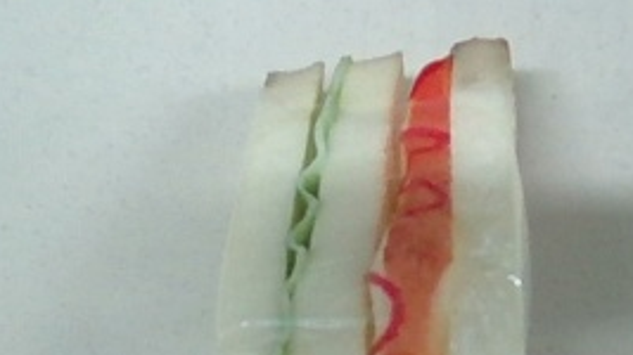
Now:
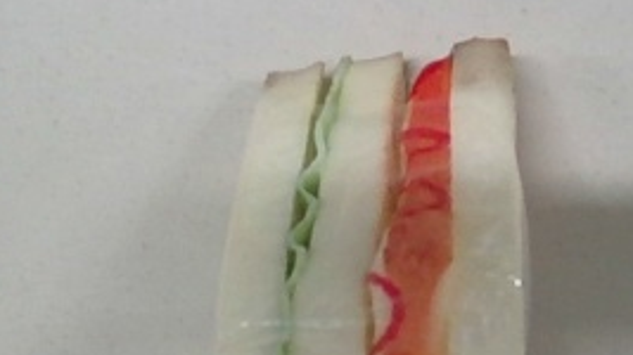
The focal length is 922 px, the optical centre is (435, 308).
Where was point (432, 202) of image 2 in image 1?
moved
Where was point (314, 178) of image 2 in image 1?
moved
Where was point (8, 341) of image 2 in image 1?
out of view
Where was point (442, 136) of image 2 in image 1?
moved
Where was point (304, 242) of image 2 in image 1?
moved
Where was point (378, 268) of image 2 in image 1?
moved
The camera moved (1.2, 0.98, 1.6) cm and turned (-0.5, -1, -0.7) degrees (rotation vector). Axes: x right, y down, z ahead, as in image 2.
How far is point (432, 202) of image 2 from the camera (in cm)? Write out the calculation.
In image 1: it moved, so can't triangulate
Estimated depth ≈ 15.3 cm
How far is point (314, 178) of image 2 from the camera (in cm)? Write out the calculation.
In image 1: it moved, so can't triangulate
Estimated depth ≈ 15.8 cm
